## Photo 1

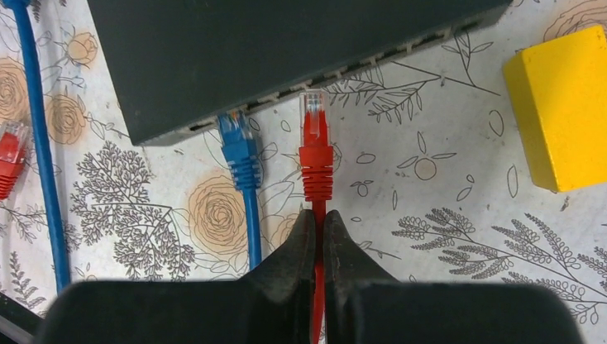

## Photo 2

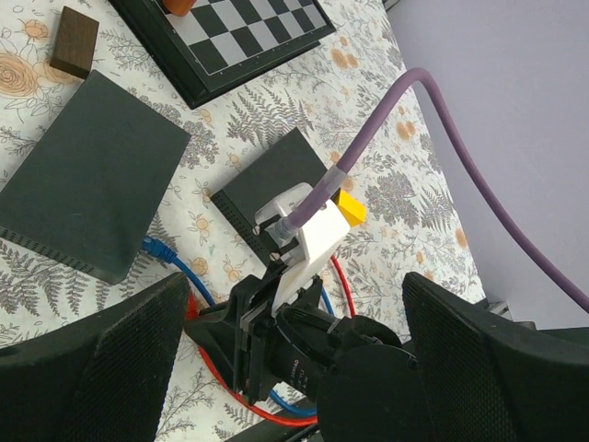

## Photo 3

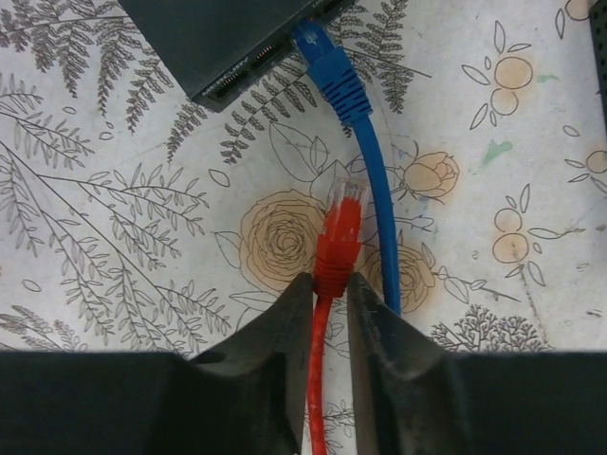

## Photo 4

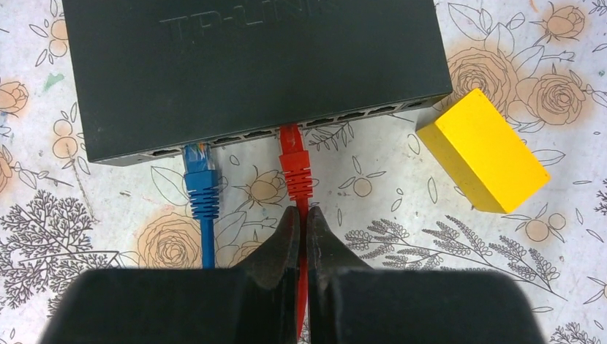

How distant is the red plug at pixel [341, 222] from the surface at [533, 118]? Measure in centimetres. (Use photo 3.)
7.5cm.
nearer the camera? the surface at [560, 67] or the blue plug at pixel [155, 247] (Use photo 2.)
The blue plug at pixel [155, 247].
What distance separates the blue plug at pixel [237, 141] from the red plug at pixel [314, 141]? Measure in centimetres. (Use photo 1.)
3.7cm.
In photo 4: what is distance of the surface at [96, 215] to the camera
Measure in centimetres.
15.7cm.
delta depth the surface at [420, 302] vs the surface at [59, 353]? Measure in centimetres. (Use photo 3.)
11.2cm.
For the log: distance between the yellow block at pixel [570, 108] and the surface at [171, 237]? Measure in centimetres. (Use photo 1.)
18.0cm.
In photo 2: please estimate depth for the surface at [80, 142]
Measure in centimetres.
31.7cm.
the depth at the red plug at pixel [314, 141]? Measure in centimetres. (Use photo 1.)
13.6cm.
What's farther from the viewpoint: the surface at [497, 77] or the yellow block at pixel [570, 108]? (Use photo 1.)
The surface at [497, 77].
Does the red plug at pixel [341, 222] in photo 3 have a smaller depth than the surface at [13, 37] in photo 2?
Yes.
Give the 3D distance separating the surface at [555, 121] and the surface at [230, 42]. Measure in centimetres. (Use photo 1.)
12.0cm.
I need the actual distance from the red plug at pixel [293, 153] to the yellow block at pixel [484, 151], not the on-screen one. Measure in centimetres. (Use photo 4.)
8.1cm.
